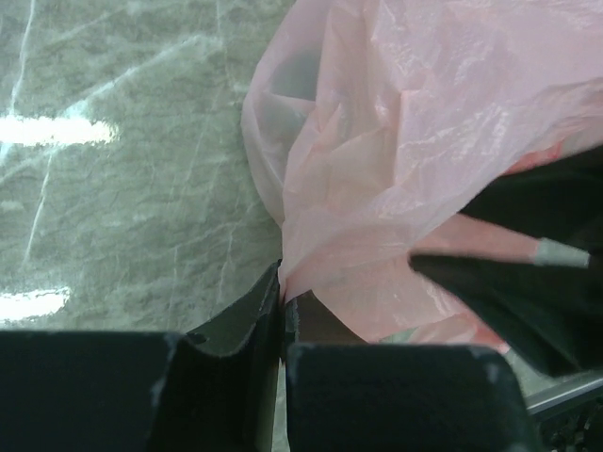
Q: Distance, the surface at (252, 378) to the surface at (549, 211)? Round it.
A: around 0.17 m
Q: Is the surface at (549, 211) more than 0.08 m from where the picture was taken?
A: yep
Q: Give me the depth of the surface at (211, 282). Round it.
A: around 0.23 m
